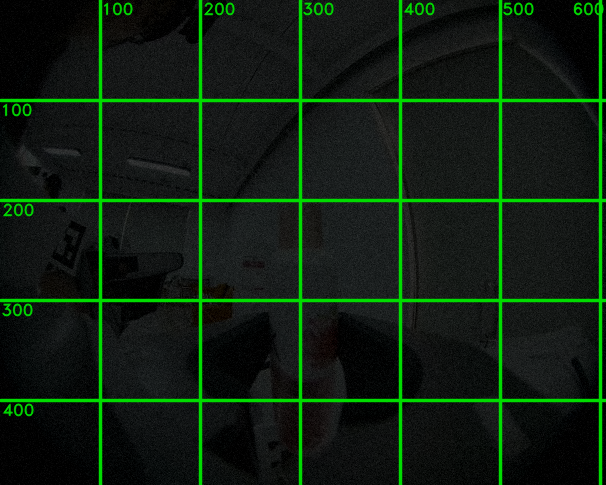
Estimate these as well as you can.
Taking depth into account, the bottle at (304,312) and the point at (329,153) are 1.14 m apart.
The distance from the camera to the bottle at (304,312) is 0.07 m.
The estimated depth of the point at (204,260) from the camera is 3.34 m.
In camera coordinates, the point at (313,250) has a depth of 0.09 m.
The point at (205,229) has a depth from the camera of 3.49 m.
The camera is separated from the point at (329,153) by 0.96 m.
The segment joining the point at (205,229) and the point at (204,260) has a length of 0.86 m.
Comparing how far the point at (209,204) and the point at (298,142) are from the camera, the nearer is the point at (298,142).
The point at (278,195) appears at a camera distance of 1.47 m.
